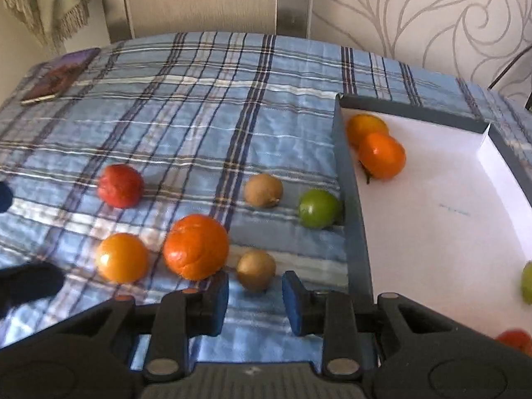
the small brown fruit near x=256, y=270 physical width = 2.3cm.
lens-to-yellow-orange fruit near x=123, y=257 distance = 16.4cm.
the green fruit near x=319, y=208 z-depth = 19.4cm.
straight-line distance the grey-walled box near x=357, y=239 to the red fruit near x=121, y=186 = 15.7cm.
